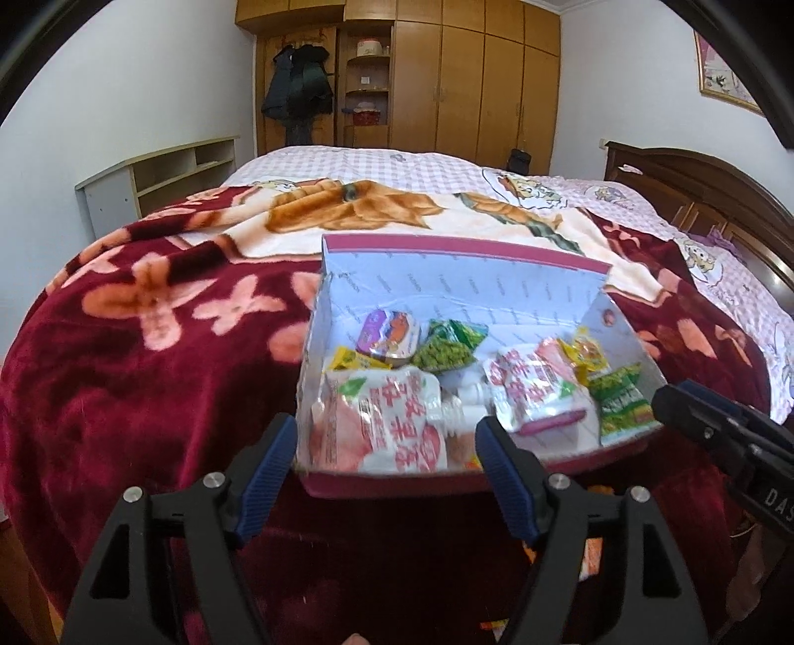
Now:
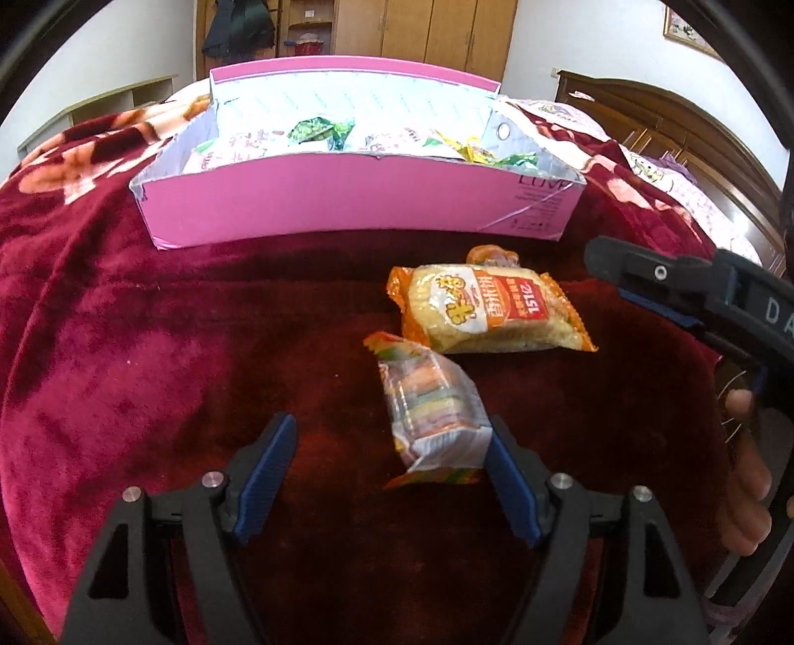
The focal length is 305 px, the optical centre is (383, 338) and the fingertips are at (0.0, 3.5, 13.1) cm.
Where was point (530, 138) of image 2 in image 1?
[633, 332]
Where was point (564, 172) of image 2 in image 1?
[657, 383]
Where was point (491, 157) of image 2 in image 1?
[598, 356]
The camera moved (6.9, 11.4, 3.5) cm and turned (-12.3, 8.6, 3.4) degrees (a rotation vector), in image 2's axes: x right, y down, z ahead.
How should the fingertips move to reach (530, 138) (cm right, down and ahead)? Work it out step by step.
In image 1: (633, 332)
Lens distortion: too large to triangulate
Estimated depth ≈ 20.2 cm
Right of the camera ≈ 13.0 cm
Down from the camera ≈ -17.7 cm
Offset = (right, down, depth) - fingertips = (13.0, -17.7, 20.2) - (0.0, 3.5, 13.1) = (13.0, -21.2, 7.1) cm
Is that point where the fingertips would close? no
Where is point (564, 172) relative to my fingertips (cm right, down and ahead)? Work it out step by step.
In image 1: (657, 383)
Lens distortion: too large to triangulate
Estimated depth ≈ 17.2 cm
Right of the camera ≈ 13.4 cm
Down from the camera ≈ -12.4 cm
Offset = (right, down, depth) - fingertips = (13.4, -12.4, 17.2) - (0.0, 3.5, 13.1) = (13.4, -15.9, 4.1) cm
Is that point where the fingertips would close? no
